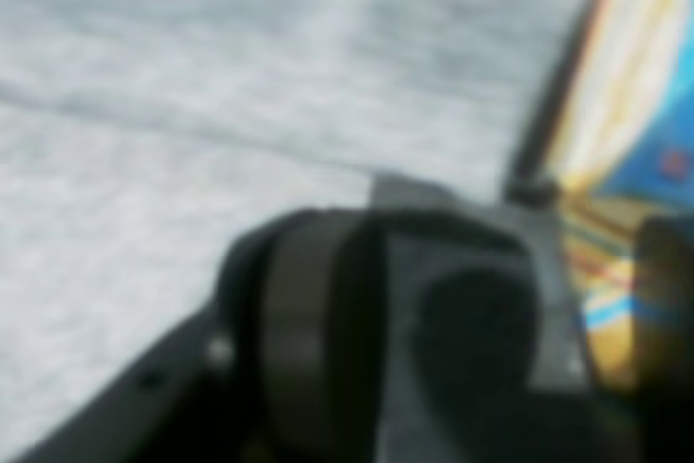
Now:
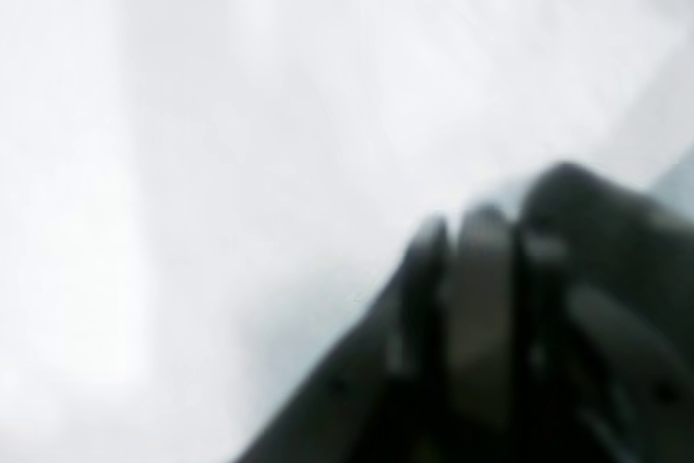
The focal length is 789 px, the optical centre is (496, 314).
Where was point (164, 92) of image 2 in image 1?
out of view
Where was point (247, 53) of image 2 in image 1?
out of view
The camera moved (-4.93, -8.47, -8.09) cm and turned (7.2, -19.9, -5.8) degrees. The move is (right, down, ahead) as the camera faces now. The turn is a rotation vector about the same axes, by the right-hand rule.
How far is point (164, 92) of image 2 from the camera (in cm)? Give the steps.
Match in image 1: out of view, so can't triangulate
Depth by eye ~ 31.3 cm
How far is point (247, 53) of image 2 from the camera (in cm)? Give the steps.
Match in image 1: out of view, so can't triangulate
Depth by eye ~ 28.4 cm
